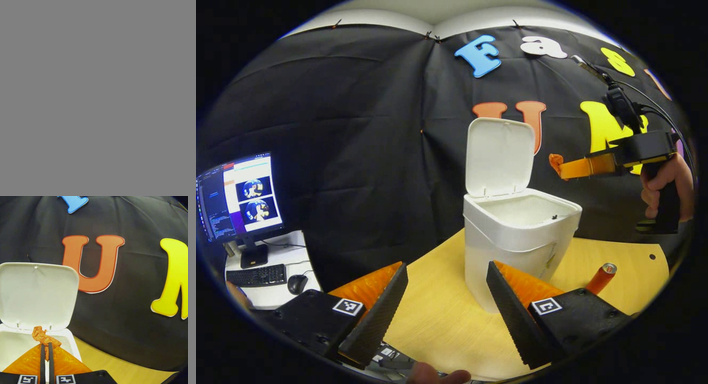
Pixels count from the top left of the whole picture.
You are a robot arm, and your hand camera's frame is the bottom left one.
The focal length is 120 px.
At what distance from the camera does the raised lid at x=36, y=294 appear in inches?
9.4

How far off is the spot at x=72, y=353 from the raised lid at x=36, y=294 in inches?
7.4

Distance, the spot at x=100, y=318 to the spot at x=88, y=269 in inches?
10.0

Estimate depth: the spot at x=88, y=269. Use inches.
20.6

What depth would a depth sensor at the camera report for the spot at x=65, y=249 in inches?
22.6

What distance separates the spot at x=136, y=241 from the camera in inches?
15.9

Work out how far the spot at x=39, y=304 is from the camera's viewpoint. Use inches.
9.9

